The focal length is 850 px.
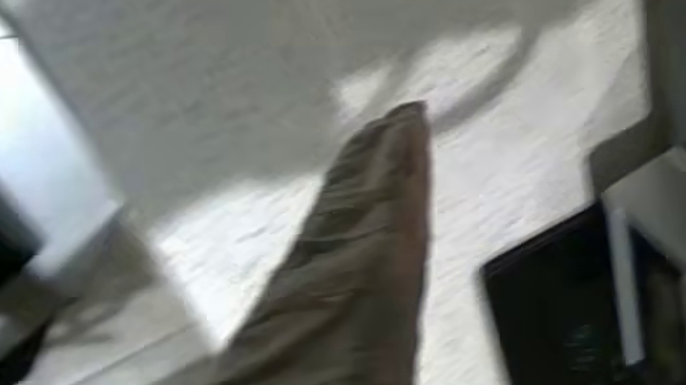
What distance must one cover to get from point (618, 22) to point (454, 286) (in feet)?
0.392

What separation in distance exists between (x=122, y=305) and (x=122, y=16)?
109.6 cm

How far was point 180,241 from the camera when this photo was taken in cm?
28.1

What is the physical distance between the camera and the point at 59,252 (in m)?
0.959

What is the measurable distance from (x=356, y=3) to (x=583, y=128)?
0.109 metres

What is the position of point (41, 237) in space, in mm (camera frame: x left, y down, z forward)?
(291, 45, 939)

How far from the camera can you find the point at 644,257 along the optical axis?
0.983 feet

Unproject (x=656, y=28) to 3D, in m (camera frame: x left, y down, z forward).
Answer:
(-0.108, -0.057, 0.281)

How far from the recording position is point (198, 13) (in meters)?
0.242

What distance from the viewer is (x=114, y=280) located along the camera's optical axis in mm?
1258

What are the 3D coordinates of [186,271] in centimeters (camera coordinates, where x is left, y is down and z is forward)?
(4.7, 2.5, 28.8)

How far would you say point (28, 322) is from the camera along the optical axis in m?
0.986

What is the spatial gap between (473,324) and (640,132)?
0.105 metres

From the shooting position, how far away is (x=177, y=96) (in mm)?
253

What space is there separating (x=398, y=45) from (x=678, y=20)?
0.090m

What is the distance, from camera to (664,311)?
306 millimetres

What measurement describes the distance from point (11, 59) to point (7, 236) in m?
0.188

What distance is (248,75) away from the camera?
256 mm
